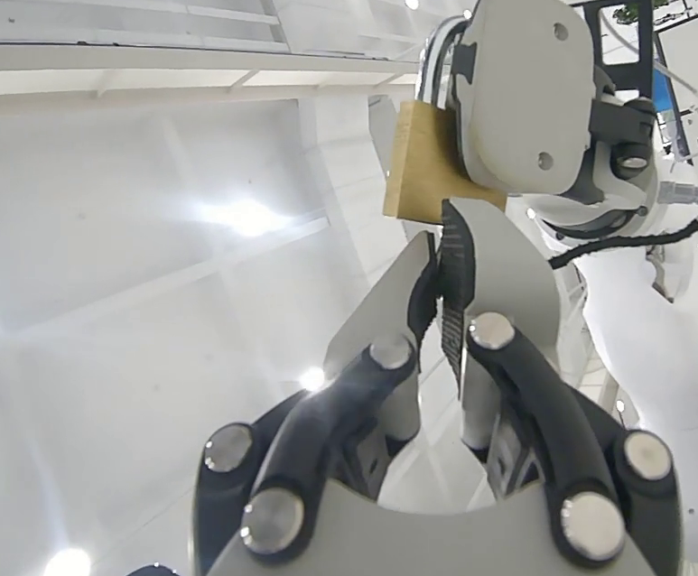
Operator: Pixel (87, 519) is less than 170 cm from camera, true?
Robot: No.
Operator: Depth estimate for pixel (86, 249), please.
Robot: 317.3 cm.
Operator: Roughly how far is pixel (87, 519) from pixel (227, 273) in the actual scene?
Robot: 186.2 cm.
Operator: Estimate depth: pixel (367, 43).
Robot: 425.1 cm.
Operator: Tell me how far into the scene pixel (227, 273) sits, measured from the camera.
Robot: 365.2 cm.
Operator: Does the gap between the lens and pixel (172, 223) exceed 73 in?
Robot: Yes.
